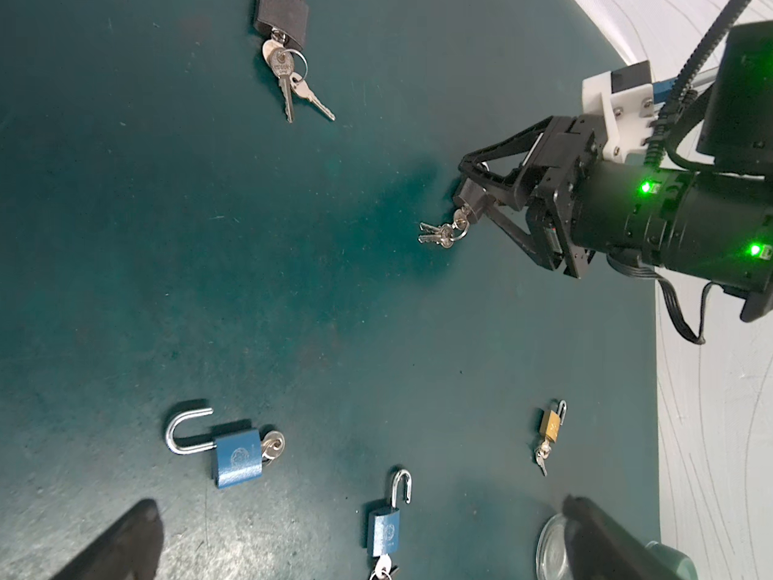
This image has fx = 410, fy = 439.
Query: Trimming the image upward from its lower edge, which of the unlatched blue padlock at (240, 454) or the key at (301, 87) is the last to be trimmed off? Format: JSON
Result: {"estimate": "the key"}
Query: Nudging the unlatched blue padlock at (240, 454) sideways with fingers on its left side in the camera's view: toward the gripper or away from the gripper? Format: JSON
Result: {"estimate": "toward the gripper"}
Query: If the gripper must move away from the black padlock at (280, 19), should it shift right or left in this view? Format: JSON
Result: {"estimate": "right"}
Query: If the gripper moves left in the camera's view, relative to the unlatched blue padlock at (240, 454) is it heading toward it or away from it? Format: JSON
Result: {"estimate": "toward it"}
